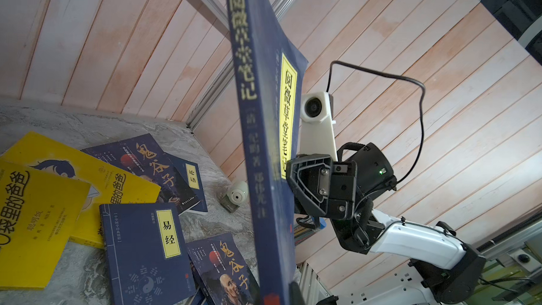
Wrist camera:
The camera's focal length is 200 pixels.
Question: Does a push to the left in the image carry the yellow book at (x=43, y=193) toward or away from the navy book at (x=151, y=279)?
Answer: away from

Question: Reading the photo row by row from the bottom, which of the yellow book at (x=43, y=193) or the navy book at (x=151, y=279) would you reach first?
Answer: the navy book

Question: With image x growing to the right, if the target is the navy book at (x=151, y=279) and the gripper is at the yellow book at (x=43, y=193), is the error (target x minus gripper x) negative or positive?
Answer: positive

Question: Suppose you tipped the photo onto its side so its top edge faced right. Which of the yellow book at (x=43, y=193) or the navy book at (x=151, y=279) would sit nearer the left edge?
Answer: the navy book

